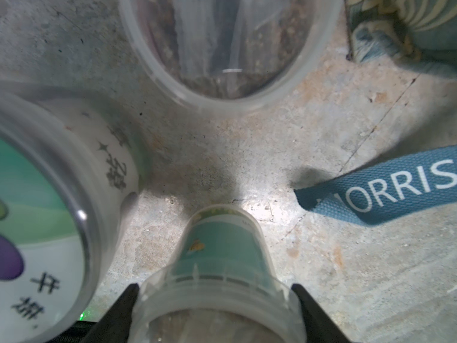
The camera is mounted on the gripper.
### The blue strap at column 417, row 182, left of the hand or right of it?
Right.

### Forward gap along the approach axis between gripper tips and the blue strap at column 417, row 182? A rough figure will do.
0.06m.

